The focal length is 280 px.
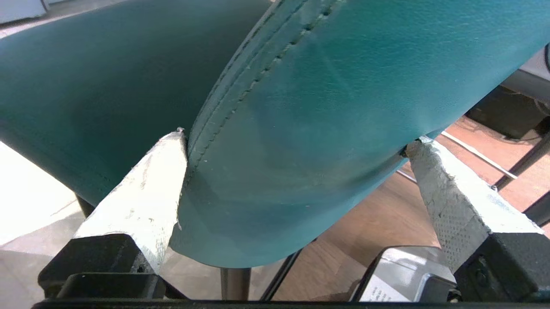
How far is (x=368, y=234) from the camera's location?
942 mm

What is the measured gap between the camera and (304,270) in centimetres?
80.7

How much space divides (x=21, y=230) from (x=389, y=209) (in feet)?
3.744

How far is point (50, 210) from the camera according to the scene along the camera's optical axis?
78.3cm

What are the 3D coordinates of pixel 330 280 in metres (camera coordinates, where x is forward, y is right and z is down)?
(0.803, 0.157, 0.353)

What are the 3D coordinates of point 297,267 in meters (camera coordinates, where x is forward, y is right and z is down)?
(0.807, 0.064, 0.316)

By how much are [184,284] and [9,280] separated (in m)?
0.395

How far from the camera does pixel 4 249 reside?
69.0cm

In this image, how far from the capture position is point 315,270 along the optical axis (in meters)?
0.813

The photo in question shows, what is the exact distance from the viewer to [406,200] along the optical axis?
1089 mm

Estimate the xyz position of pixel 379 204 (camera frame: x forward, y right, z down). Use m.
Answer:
(1.045, 0.390, 0.171)

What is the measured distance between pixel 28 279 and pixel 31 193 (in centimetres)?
27.4

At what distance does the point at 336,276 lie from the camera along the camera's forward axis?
0.815m

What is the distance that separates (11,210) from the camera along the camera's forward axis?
75.9 cm

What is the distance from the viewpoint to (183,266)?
29.28 inches
